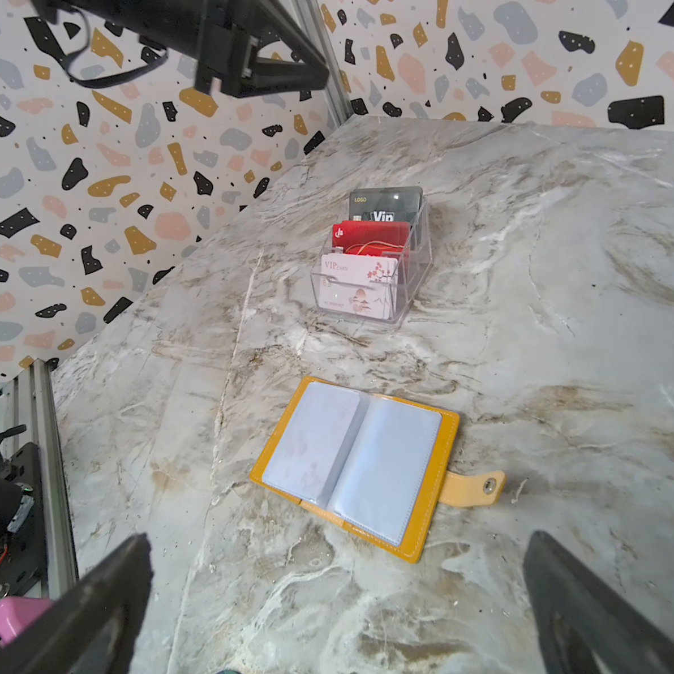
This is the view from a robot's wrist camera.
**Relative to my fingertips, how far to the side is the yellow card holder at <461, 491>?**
3.4 inches right

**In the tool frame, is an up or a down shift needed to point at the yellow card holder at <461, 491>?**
down

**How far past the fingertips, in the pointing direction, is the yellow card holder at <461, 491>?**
5.0 inches

